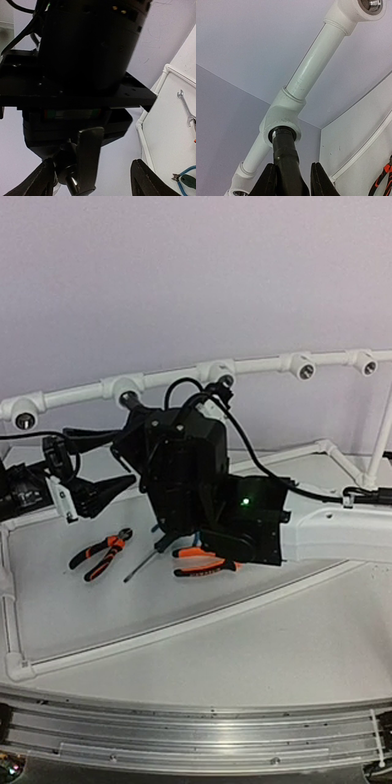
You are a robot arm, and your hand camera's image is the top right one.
camera range to the spot at pixel column 345, row 53 - 519 mm
camera range to the pipe socket located at column 280, row 114 - 144 mm
camera range to the tap located at column 285, row 149 - 104 mm
camera range to the spot at pixel column 291, row 164 - 87 mm
